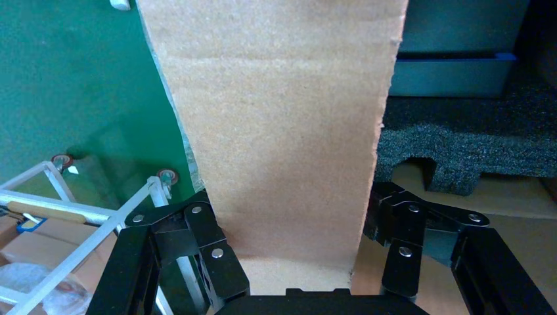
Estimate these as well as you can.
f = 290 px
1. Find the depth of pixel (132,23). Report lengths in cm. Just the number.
105.3
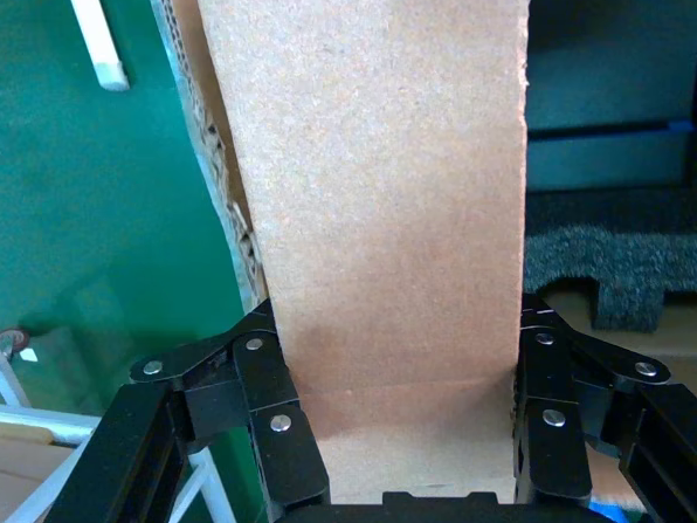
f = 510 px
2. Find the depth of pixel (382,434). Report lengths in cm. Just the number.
12.9
